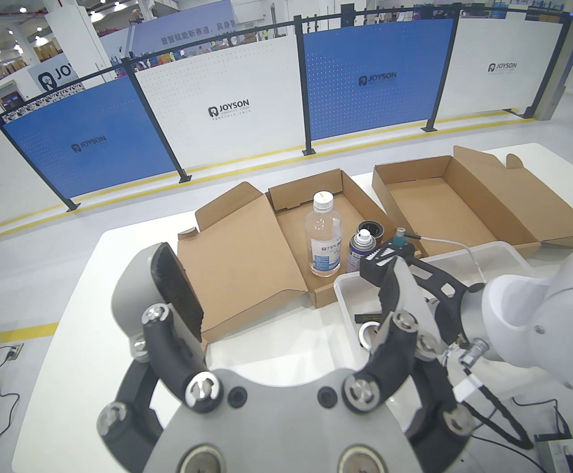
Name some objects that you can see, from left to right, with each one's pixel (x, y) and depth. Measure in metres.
- blue barrier panel: [102, 136]; 2.040 m
- white barrier panel: [242, 101]; 2.041 m
- open cardboard box: [245, 259]; 0.457 m
- clear plastic bottle: [323, 227]; 0.353 m
- black rectangular object: [348, 12]; 1.686 m
- translucent plastic bin: [355, 294]; 0.380 m
- blue barrier panel: [360, 78]; 2.016 m
- spray can: [362, 243]; 0.364 m
- white tape roll: [364, 343]; 0.353 m
- open cardboard box: [468, 197]; 0.509 m

